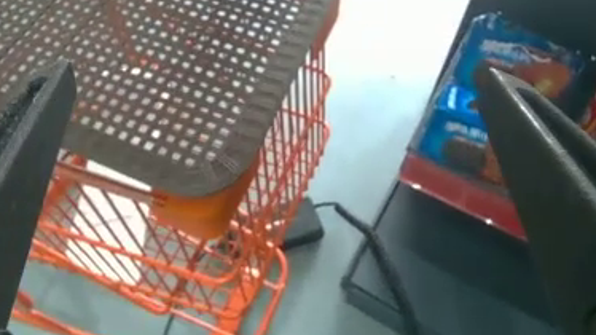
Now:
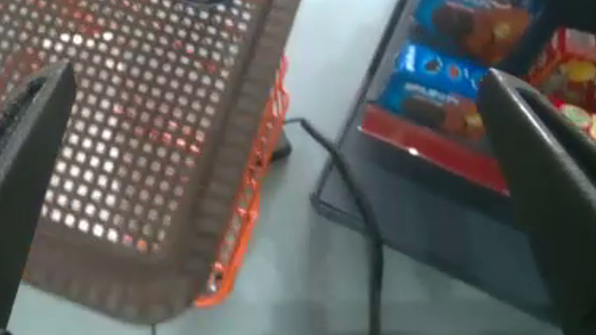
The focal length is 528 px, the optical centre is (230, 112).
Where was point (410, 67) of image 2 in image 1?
[451, 105]
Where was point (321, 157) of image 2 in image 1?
[354, 240]
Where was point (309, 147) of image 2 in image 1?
[343, 231]
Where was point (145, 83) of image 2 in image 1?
[199, 41]
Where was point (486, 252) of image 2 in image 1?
out of view
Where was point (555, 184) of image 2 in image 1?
on the gripper
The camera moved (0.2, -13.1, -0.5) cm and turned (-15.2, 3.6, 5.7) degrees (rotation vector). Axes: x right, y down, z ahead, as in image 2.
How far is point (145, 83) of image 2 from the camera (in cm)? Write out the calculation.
Match in image 1: (199, 41)
Lens distortion: small
Without the rotation = (199, 41) rotated by (15.2, -3.6, -5.7) degrees = (147, -106)
Shift in y = -106 − 83 = -189 px
Pixels from centre = -106 − 112 = -218 px
Depth = (focal length × move down − pixels from centre × move ahead) ÷ shift = (528 × (-13.1) − (-218) × (-0.5)) ÷ (-189) = (-6916.8 − 109) ÷ (-189) = -7025.8 ÷ (-189) = 37.2 cm
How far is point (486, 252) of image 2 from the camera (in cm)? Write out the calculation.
Match in image 1: out of view, so can't triangulate
Depth by eye ≈ 88.9 cm
